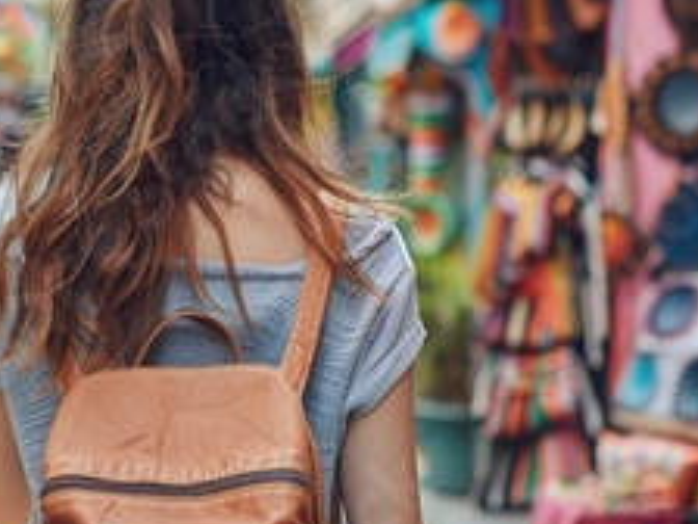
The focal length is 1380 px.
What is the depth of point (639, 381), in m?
5.406
